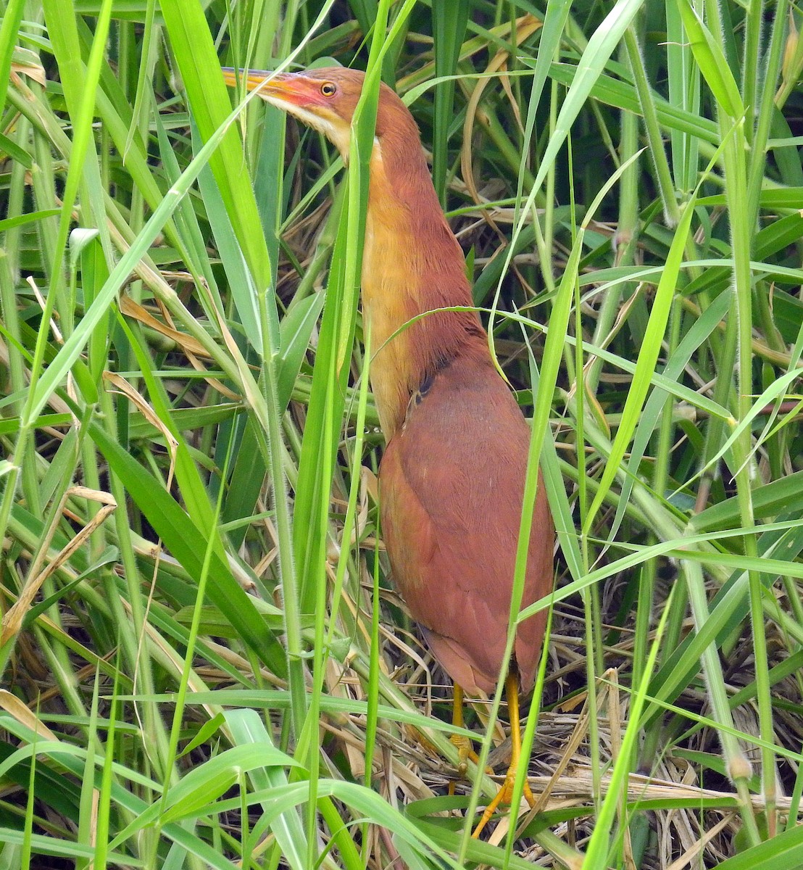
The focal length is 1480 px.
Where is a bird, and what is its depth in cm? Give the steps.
Pixel: (438, 412)
Edge pixels: (343, 67), (532, 803)
Span in pixels = √((532 - 343)² + (803 - 67)²) = 760 px
Real span ≈ 37.0 cm
Depth = focal length · real span / span in pixels = 1480 · 37.0 / 760 = 72.1 cm
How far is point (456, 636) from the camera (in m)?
0.680
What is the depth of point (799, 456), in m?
0.752
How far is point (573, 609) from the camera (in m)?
0.816
